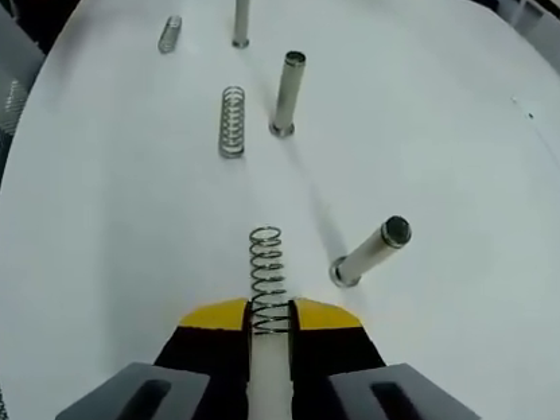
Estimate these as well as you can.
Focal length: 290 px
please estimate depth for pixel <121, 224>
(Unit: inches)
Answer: 5.5 inches.
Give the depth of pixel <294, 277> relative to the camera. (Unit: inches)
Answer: 5.6 inches.
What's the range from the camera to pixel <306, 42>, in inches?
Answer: 9.8 inches.
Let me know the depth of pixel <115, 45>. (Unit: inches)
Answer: 8.5 inches.
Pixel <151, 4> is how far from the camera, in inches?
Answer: 10.5 inches.
